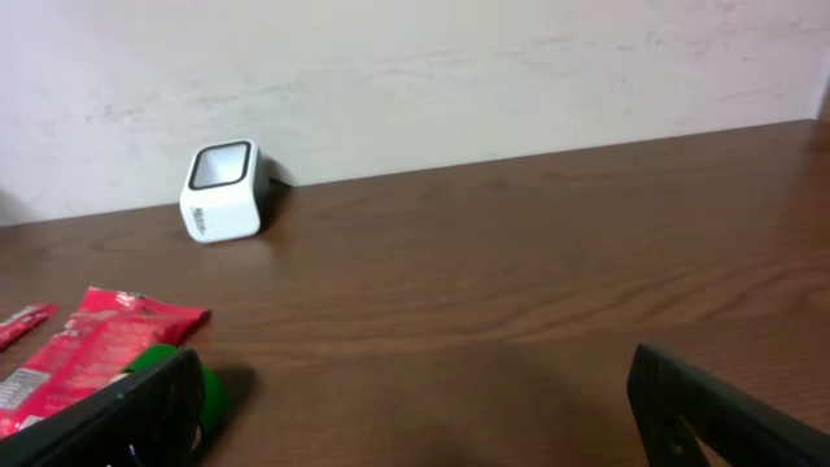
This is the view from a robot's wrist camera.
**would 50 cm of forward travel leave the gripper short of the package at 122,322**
No.

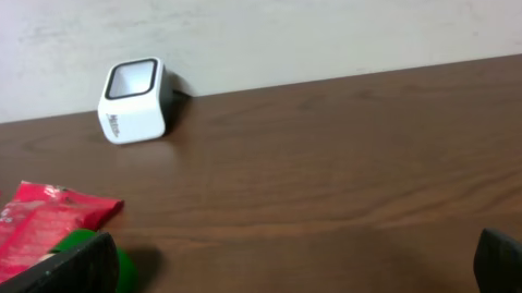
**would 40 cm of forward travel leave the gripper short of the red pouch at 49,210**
No.

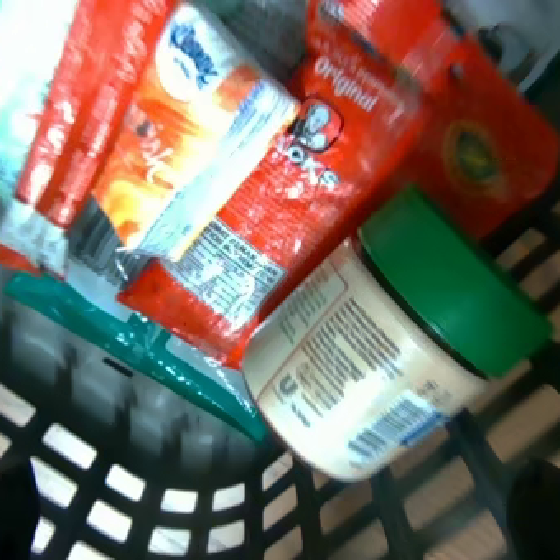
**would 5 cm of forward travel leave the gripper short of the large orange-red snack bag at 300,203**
Yes.

